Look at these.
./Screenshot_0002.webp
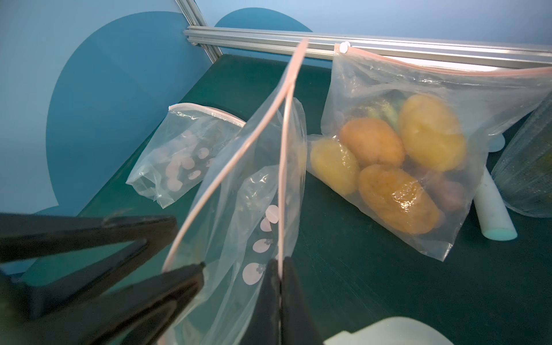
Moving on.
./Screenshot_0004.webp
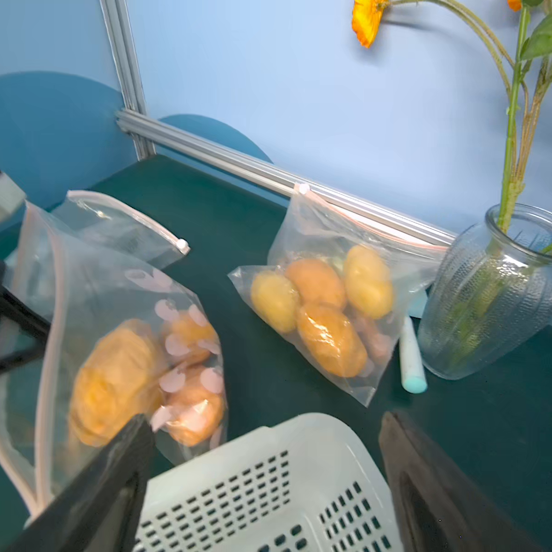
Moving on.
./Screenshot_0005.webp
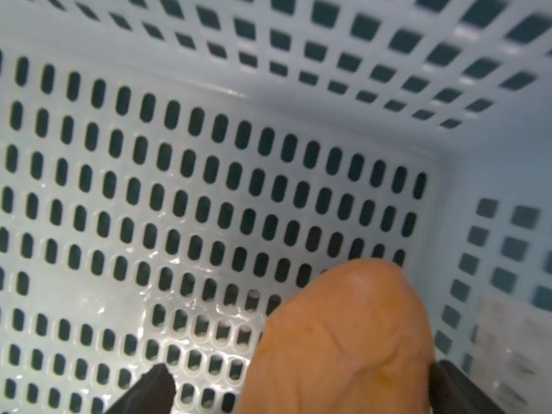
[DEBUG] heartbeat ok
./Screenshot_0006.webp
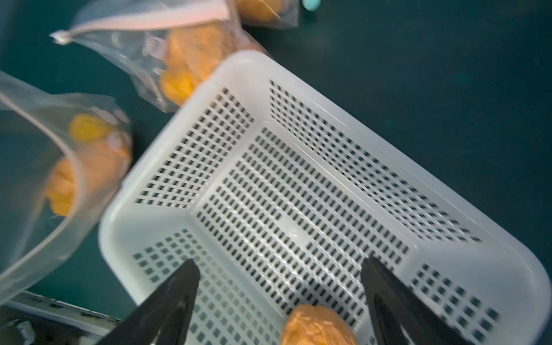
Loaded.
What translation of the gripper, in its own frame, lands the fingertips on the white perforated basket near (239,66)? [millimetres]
left: 45 mm, then up: 83 mm, then forward: 188 mm
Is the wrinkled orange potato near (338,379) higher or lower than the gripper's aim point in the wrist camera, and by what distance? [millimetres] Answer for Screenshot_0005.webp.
up: 12 mm
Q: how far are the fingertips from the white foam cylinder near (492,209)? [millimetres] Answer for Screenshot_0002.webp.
269 mm
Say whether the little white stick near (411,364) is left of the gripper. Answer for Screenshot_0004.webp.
no
